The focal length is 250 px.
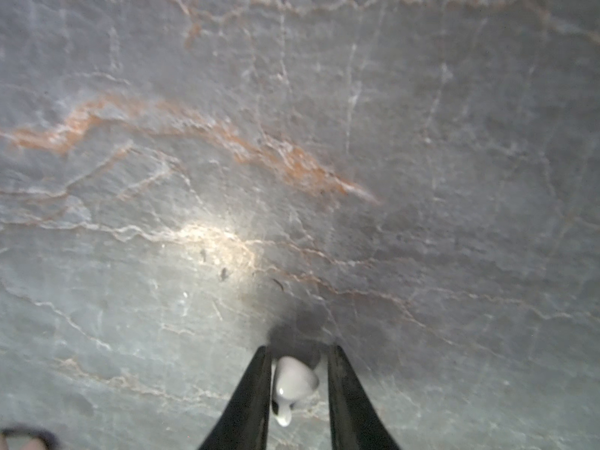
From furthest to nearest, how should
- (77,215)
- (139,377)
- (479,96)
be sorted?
(139,377) → (77,215) → (479,96)

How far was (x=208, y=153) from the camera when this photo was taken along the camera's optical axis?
0.258ft

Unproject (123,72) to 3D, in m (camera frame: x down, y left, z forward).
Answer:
(-0.043, 0.053, 0.074)

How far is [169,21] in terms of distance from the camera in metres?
0.069

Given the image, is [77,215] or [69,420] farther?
[69,420]

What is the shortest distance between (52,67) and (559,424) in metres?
0.208

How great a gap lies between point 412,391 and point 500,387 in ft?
0.101

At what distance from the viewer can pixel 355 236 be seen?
82mm

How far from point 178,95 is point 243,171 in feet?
0.093

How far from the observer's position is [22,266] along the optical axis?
3.87 inches

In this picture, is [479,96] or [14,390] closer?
[479,96]

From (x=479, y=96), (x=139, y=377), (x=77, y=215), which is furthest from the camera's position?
(x=139, y=377)

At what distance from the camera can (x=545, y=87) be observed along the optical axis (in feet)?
0.216

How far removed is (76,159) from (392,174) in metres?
0.104

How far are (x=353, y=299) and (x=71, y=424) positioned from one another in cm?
15.0

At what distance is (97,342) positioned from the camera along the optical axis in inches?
4.18

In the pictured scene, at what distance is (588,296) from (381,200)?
7.2 centimetres

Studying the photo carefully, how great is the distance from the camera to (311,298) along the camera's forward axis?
0.297 ft

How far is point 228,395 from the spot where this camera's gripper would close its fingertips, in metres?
0.037

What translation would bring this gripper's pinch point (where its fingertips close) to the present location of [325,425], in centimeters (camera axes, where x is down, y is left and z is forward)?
(3.0, -1.2, 1.1)

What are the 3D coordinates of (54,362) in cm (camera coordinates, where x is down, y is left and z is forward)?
(5.7, 10.9, 11.2)

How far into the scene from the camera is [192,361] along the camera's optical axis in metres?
0.104

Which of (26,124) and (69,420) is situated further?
(69,420)

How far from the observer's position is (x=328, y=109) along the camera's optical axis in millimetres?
72

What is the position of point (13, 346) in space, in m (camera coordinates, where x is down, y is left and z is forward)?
(0.050, 0.127, 0.112)

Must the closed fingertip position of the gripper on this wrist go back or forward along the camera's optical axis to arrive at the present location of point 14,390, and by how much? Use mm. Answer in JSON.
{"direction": "forward", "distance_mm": 24}

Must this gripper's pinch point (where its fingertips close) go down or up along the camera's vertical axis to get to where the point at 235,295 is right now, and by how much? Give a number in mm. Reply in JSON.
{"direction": "up", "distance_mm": 24}
